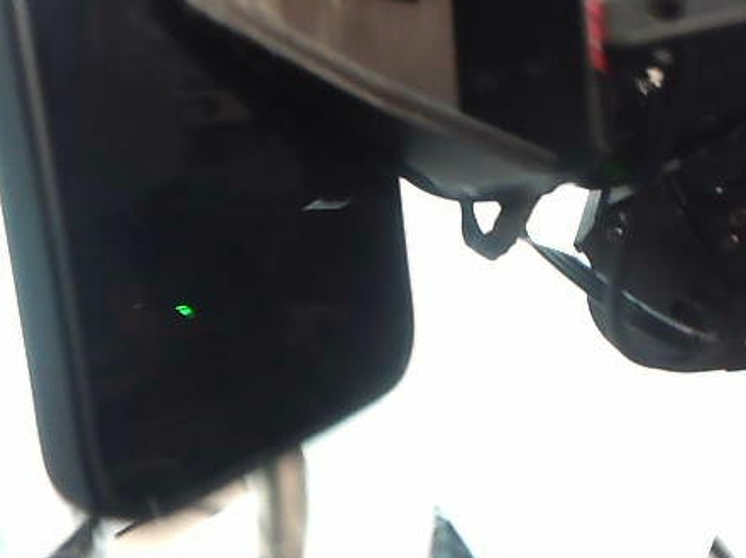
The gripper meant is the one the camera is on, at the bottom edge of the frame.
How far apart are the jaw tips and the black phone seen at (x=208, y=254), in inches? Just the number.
1.5
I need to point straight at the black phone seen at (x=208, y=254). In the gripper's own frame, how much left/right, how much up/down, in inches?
0.4 to the left, 1.0 up
